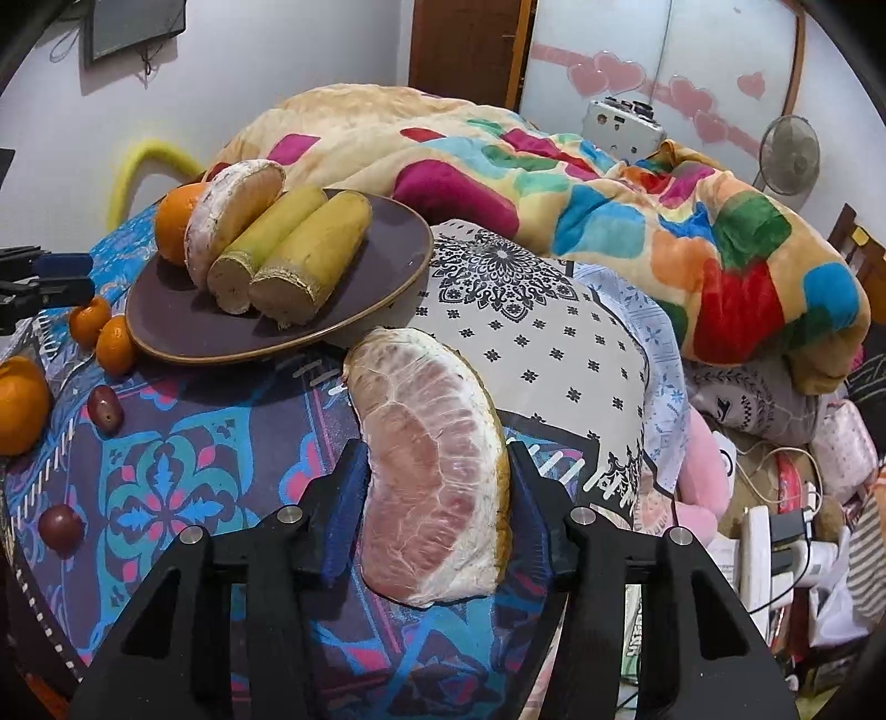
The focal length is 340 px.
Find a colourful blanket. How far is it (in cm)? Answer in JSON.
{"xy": [490, 176], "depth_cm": 39.9}
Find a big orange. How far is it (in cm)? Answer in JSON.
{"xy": [173, 211], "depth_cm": 14.5}
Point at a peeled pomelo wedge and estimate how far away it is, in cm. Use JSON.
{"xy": [435, 538], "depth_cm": 9.2}
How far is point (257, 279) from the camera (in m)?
0.13
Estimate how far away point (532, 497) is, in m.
0.09
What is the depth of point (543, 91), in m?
1.31
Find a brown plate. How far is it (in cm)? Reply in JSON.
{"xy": [173, 321], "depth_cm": 14.8}
